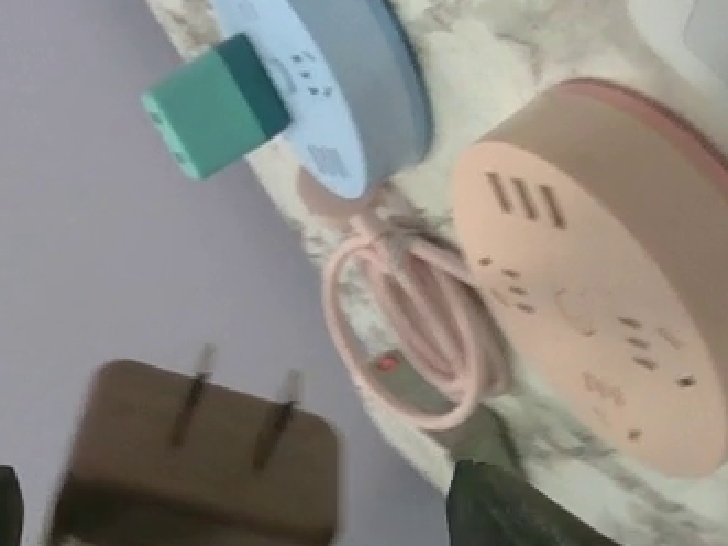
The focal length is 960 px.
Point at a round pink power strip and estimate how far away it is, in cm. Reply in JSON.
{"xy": [634, 267], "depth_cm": 21.5}
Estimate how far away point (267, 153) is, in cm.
58.6
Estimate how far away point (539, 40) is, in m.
0.249
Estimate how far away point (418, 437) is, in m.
0.513
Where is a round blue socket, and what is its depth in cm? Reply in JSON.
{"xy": [304, 3], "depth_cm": 30.8}
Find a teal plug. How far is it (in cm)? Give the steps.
Pixel: (214, 104)
Opposite edges: (163, 140), (268, 77)
Apparent span = √((268 - 163)² + (140 - 77)²) = 122 px
Physical span ≈ 4.8 cm
Distance from the camera = focal length · physical span / apparent span = 960 · 4.8 / 122 = 37.8 cm
